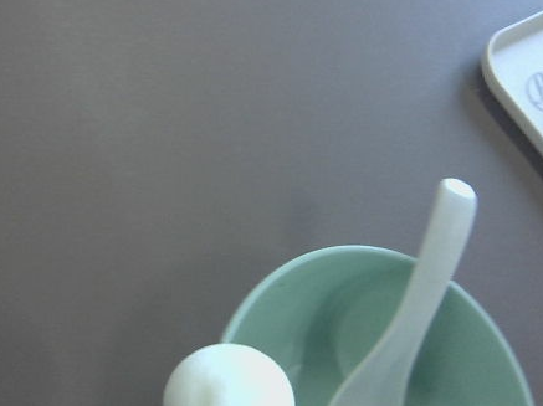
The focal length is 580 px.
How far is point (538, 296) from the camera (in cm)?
31.6
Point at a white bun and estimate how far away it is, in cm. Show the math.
Location: (232, 397)
Opposite edges: (163, 397), (293, 397)
Size in pixels = 293 - 163 = 130 px
Real size: about 4.1 cm
Depth = focal length * real size / size in pixels = 580 * 4.1 / 130 = 18.3 cm
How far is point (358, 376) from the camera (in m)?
0.256
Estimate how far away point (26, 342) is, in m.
0.248
